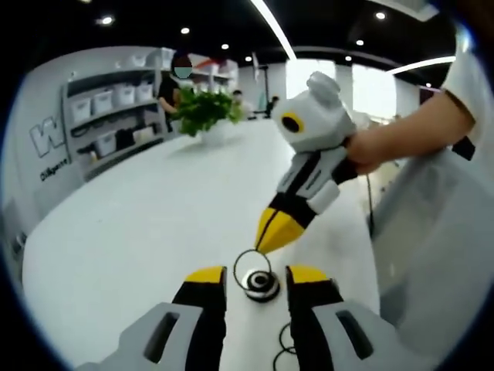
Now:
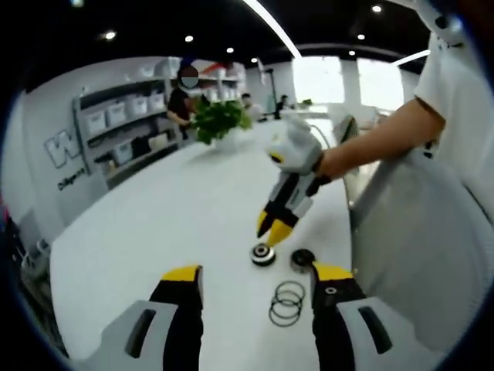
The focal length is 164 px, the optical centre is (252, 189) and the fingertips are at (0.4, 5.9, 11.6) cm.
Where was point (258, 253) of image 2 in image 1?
[256, 285]
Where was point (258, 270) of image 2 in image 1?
[257, 308]
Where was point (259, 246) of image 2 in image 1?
[257, 274]
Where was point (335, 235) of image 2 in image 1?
[355, 250]
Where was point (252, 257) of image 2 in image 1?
[247, 292]
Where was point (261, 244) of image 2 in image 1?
[259, 270]
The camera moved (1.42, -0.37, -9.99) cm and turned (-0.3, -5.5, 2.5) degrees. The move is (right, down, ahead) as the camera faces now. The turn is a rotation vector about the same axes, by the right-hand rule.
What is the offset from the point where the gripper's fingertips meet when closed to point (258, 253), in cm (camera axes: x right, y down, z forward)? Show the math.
In image 1: (256, 285)
Lens distortion: too large to triangulate
Depth by eye ≈ 26.4 cm
Right of the camera ≈ 1.1 cm
Down from the camera ≈ 10.9 cm
Offset = (right, down, depth) - fingertips = (1.1, 10.9, 26.4) - (0.4, 5.9, 11.6) = (0.7, 5.0, 14.8) cm
If I closed now, would that point be between the fingertips? no
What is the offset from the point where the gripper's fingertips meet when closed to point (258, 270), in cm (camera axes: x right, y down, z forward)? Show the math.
In image 1: (257, 308)
Lens distortion: too large to triangulate
Depth by eye ≈ 25.4 cm
Right of the camera ≈ 1.1 cm
Down from the camera ≈ 13.7 cm
Offset = (right, down, depth) - fingertips = (1.1, 13.7, 25.4) - (0.4, 5.9, 11.6) = (0.7, 7.8, 13.8) cm
If I closed now, would that point be between the fingertips? no
